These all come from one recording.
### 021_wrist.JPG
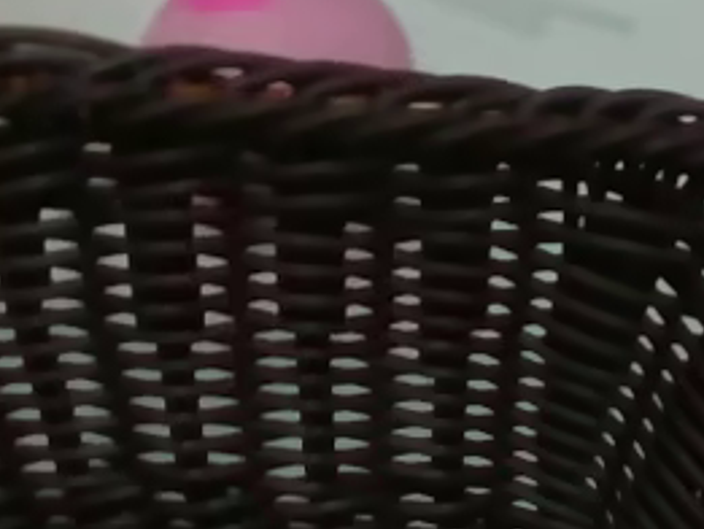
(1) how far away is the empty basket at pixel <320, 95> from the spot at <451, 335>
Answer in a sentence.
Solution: distance from the spot at <451, 335> to the empty basket at pixel <320, 95> is roughly 6.4 centimetres
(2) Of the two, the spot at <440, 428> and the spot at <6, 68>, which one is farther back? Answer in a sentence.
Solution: In terms of distance to the camera, between the spot at <440, 428> and the spot at <6, 68> the larger belongs to the spot at <440, 428>.
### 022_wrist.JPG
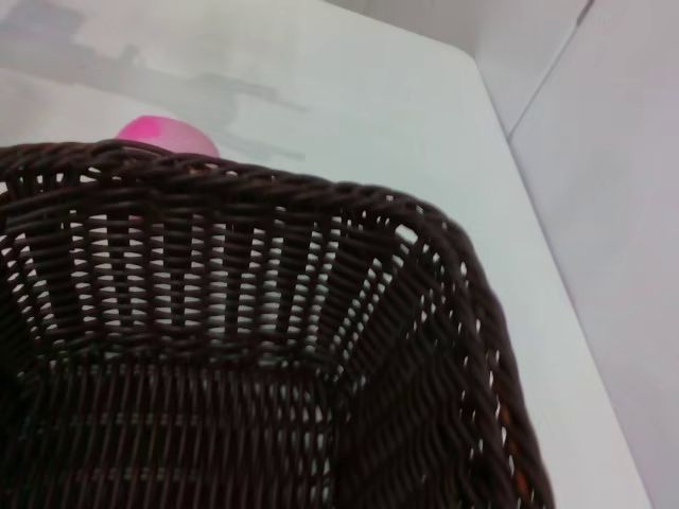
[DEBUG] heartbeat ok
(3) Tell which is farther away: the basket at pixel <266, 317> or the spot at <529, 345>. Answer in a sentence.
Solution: Of the basket at pixel <266, 317> and the spot at <529, 345>, the more distant from the viewpoint is the spot at <529, 345>.
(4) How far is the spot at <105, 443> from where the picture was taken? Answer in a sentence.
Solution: The camera sees the spot at <105, 443> at a depth of 29.6 centimetres.
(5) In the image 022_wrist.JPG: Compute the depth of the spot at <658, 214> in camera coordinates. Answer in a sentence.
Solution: The distance between the lens and the spot at <658, 214> is 41.9 centimetres.
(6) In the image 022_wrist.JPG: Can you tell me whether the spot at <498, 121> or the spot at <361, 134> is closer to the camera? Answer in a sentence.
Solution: Comparing how far the spot at <498, 121> and the spot at <361, 134> are from the camera, the nearer is the spot at <361, 134>.
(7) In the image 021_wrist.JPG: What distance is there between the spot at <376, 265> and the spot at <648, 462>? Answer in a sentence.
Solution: The vector from the spot at <376, 265> to the spot at <648, 462> has a length of 7.3 centimetres.
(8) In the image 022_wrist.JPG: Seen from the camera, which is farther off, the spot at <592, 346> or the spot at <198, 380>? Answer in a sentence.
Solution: Between the spot at <592, 346> and the spot at <198, 380>, the more distant from the lens is the spot at <592, 346>.
